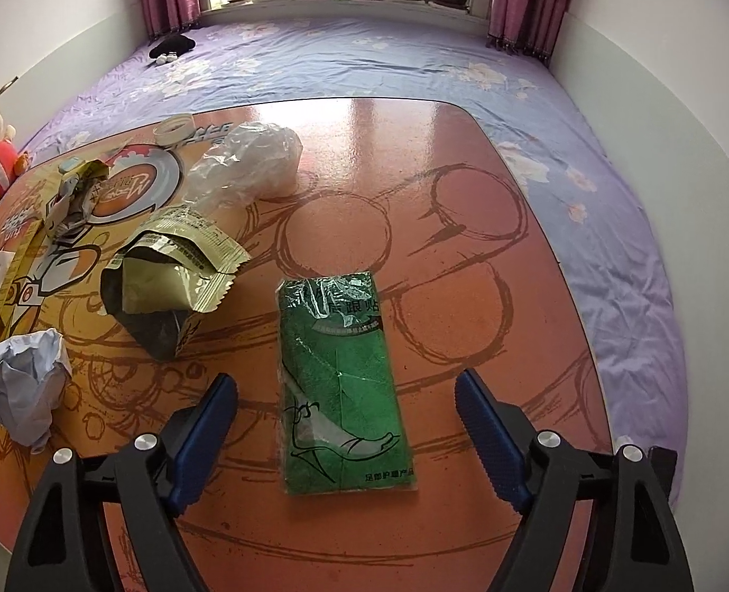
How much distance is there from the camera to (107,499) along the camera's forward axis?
52 millimetres

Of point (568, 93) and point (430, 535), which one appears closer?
point (430, 535)

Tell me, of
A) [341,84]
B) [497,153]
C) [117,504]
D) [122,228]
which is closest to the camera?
[117,504]

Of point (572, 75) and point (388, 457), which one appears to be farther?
point (572, 75)

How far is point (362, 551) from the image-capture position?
3.55 inches

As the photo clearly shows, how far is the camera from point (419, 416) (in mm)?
118

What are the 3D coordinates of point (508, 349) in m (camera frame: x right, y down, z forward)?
(0.064, 0.024, 0.134)

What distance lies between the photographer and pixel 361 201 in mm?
179

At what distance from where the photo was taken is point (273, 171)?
149mm

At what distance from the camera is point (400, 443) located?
10.6cm

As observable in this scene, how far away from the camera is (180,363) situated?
12.4 centimetres

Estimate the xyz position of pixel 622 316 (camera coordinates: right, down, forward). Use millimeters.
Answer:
(436, 36, 420)

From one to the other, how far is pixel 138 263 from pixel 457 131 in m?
0.239

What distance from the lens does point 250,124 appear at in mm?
151

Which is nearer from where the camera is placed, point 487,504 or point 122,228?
point 487,504

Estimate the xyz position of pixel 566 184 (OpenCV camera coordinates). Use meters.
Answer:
(0.450, -0.243, 0.586)

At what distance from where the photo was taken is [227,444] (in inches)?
4.25

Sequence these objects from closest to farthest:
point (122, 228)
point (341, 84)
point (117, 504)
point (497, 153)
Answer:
point (117, 504), point (122, 228), point (497, 153), point (341, 84)

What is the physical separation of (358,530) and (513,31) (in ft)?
5.288

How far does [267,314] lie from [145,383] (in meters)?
0.066

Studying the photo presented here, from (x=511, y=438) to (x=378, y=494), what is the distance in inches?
2.15

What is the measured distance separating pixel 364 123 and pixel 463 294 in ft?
0.532
